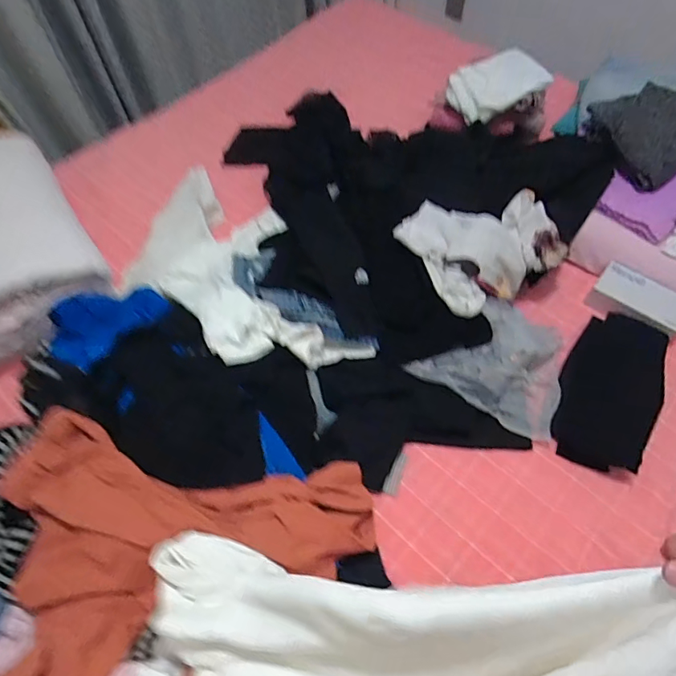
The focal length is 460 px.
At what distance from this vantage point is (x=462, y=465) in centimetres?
91.1

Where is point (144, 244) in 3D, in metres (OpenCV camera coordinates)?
(-0.539, -0.260, 1.268)

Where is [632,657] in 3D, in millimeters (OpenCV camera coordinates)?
(223, 242, 346)

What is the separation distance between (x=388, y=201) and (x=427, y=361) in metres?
0.627

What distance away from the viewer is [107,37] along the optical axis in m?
1.943

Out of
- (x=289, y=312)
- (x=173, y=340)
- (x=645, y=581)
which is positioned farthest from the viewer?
(x=289, y=312)

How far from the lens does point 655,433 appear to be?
0.913m

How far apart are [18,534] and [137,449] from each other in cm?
24.4

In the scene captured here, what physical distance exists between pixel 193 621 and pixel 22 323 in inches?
29.64

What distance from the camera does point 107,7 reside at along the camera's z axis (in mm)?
1886

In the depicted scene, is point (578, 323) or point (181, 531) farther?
point (578, 323)

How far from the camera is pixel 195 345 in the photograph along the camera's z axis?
34.02 inches

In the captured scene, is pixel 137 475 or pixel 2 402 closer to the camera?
pixel 137 475

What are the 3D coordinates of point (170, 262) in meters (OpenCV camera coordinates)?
(-0.442, -0.198, 1.206)

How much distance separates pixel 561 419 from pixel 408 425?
12.62 inches

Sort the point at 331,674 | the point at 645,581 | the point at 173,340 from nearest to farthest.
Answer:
the point at 645,581 → the point at 331,674 → the point at 173,340

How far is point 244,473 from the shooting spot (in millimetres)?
776

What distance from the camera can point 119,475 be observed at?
0.778m

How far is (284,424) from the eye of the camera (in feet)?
2.738

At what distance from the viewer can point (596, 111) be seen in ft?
3.886

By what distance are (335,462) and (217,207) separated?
88.1 cm

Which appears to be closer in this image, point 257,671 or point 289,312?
point 257,671

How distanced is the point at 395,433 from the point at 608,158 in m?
0.885
